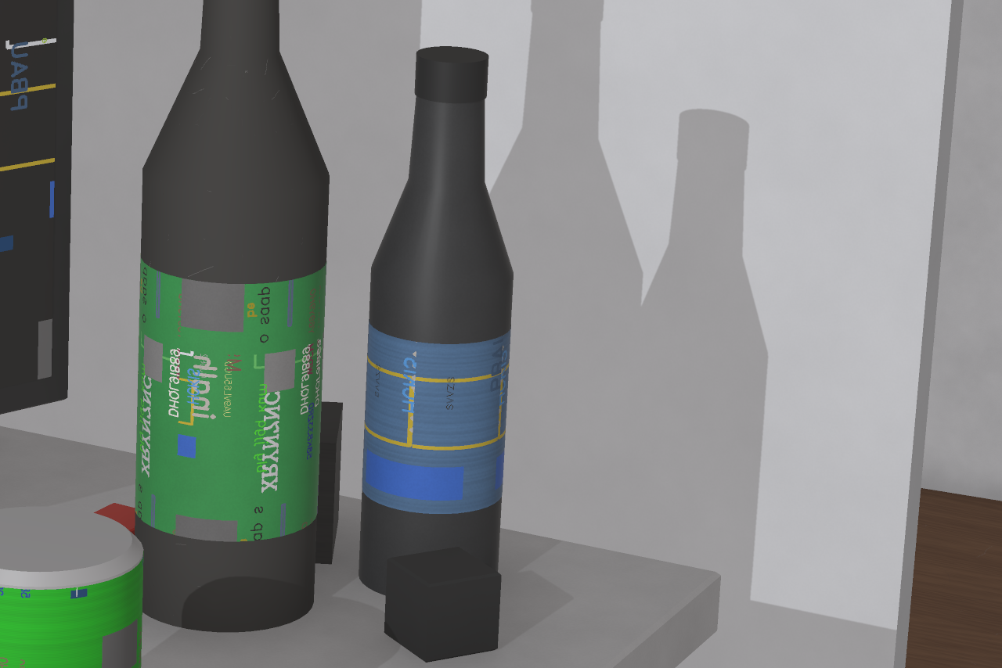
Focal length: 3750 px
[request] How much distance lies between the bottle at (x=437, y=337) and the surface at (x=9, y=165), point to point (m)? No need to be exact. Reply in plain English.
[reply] The vector from the bottle at (x=437, y=337) to the surface at (x=9, y=165) has a length of 0.2 m.
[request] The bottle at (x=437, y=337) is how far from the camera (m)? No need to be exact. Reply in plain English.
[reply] The z-distance from the camera to the bottle at (x=437, y=337) is 1.6 m.
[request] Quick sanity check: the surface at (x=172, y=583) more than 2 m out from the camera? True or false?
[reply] False.
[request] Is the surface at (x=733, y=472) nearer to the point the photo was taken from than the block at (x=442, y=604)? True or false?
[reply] False.
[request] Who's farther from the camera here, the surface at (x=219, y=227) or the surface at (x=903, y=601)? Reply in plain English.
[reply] Of the surface at (x=219, y=227) and the surface at (x=903, y=601), the more distant from the viewpoint is the surface at (x=903, y=601).
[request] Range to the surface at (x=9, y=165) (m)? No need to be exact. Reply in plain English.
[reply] The surface at (x=9, y=165) lies at roughly 1.5 m from the camera.
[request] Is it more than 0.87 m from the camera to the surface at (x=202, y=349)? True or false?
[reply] True.
